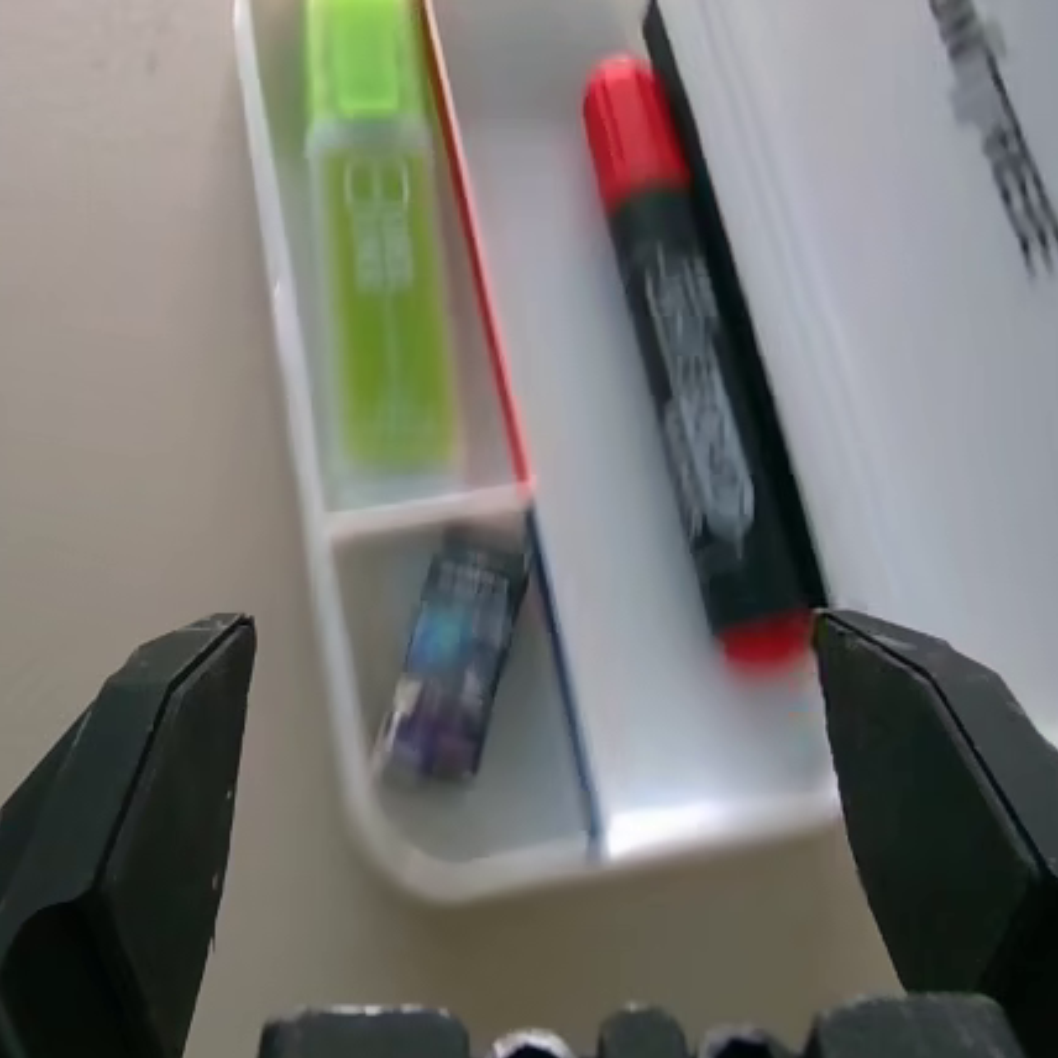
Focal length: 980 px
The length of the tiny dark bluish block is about 4.3 centimetres.
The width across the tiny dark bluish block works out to 1.7 centimetres.
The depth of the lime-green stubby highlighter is 18.1 centimetres.
